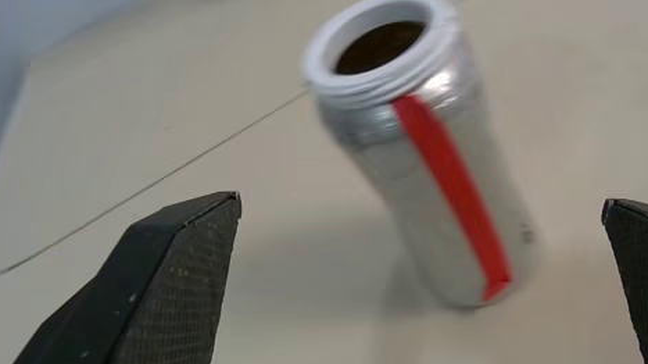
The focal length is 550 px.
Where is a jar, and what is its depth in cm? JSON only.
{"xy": [421, 163], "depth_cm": 15.9}
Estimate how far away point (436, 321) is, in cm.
20.6
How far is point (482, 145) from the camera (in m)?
0.17
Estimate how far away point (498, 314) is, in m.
0.20
